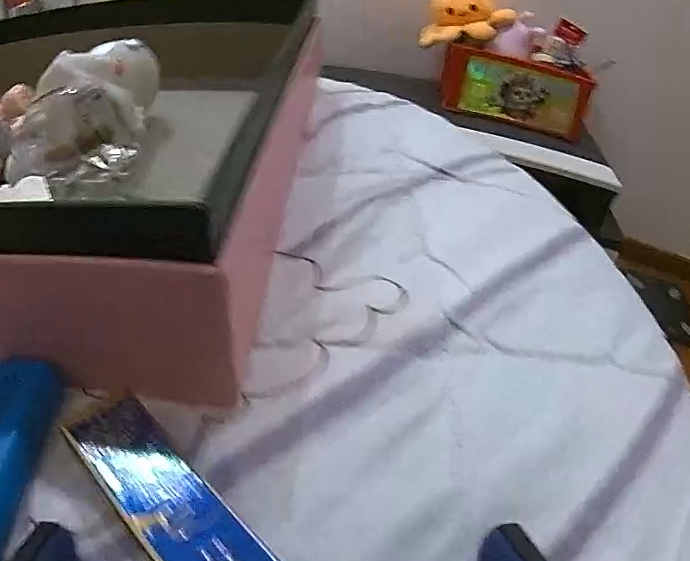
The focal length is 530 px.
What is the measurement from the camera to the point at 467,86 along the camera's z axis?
3.453 ft

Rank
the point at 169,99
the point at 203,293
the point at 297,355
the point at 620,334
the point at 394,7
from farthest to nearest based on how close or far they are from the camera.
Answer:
the point at 394,7 → the point at 169,99 → the point at 620,334 → the point at 297,355 → the point at 203,293

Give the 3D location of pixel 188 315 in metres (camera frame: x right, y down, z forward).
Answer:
(-0.032, 0.007, 0.106)

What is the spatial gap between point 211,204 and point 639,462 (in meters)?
0.127

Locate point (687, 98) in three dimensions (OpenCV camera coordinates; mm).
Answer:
(920, -532, 1144)

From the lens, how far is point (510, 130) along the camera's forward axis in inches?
41.79

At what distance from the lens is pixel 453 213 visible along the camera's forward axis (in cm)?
20.1

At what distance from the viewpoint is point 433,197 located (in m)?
0.208

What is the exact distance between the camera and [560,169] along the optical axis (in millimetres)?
967

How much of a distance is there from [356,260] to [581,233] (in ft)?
0.346

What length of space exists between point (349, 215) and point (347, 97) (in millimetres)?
119

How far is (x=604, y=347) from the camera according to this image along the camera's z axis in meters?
0.157

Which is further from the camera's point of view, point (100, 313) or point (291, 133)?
point (291, 133)

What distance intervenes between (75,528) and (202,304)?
0.058 meters

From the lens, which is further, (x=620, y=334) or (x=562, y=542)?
(x=620, y=334)

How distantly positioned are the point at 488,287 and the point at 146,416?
114 mm

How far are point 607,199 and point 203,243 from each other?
1.085 meters

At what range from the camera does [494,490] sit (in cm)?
11.5

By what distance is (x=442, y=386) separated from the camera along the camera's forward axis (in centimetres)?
13.7

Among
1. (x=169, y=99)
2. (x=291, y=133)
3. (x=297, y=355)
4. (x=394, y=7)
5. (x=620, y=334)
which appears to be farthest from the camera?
(x=394, y=7)

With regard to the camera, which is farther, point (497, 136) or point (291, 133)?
point (497, 136)

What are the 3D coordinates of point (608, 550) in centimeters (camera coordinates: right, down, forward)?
(6.7, 6.1, 10.5)

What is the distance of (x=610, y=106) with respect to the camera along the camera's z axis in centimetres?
121.3
